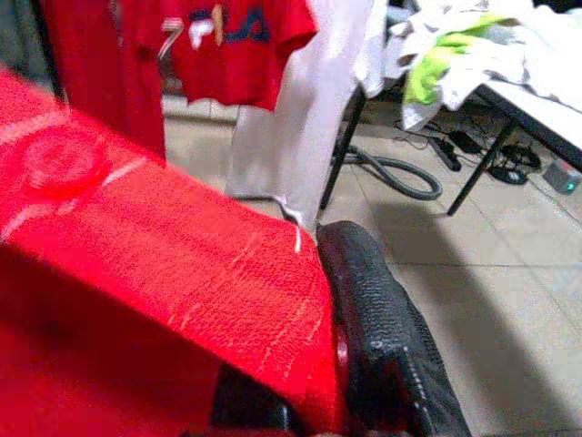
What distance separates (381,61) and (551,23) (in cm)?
34.0

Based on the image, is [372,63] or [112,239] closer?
[112,239]

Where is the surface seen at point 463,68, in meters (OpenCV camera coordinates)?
(0.289, -0.244, 0.604)

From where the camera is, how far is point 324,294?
64 millimetres

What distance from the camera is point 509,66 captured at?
0.60 m

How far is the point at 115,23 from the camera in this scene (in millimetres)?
782

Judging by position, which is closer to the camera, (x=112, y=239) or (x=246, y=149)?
(x=112, y=239)

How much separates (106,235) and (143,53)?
2.808 ft

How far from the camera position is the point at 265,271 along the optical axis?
0.205 feet

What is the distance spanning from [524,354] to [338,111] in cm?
81.1

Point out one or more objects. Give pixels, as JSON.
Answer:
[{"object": "dark hose", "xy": [392, 178]}]

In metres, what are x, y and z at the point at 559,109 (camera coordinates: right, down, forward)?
(0.410, -0.161, 0.551)

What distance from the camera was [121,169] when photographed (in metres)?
0.07

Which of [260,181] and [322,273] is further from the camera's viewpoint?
[260,181]

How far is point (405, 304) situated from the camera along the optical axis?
0.06 metres

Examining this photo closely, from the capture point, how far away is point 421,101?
2.170 feet

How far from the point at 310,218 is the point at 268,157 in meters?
0.24

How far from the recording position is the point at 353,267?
0.07 meters
